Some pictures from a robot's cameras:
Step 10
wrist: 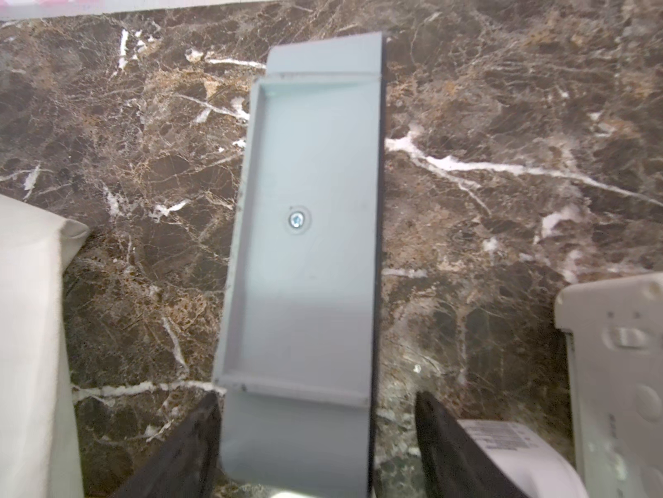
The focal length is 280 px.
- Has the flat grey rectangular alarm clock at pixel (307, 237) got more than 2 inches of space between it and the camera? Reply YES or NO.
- YES.
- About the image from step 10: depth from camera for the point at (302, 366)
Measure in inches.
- Approximately 2.8 inches.
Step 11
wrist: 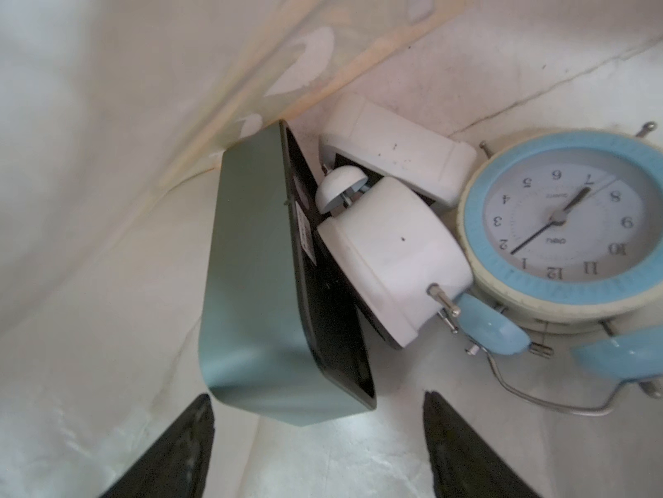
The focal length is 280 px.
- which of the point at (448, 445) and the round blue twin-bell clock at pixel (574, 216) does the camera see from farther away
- The round blue twin-bell clock at pixel (574, 216).
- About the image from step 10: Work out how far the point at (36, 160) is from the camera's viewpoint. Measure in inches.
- Approximately 8.7 inches.
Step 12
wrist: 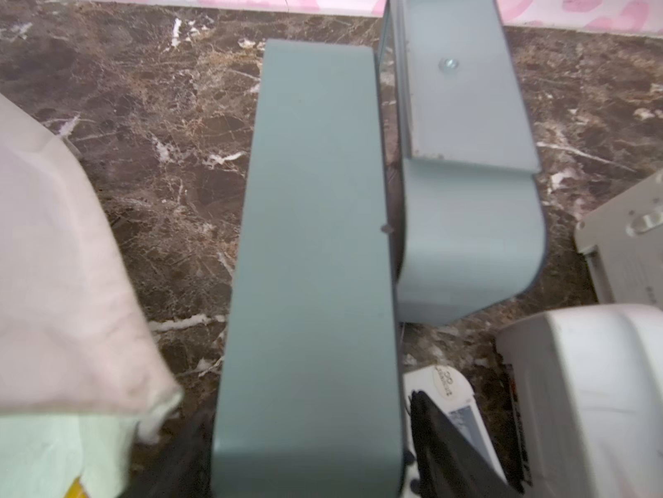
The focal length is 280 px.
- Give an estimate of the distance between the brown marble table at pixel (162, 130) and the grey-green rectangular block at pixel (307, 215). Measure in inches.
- Approximately 8.1 inches.
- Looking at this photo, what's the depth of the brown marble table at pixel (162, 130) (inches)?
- Approximately 8.6 inches.
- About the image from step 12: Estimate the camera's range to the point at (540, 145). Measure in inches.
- Approximately 9.1 inches.
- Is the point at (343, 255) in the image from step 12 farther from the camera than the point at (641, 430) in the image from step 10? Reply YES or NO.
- NO.
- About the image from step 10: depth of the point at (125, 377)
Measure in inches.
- Approximately 7.0 inches.
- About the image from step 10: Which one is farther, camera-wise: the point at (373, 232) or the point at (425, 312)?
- The point at (425, 312).
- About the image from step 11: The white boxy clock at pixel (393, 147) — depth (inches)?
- Approximately 6.1 inches.
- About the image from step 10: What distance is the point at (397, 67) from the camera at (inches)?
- Approximately 8.1 inches.
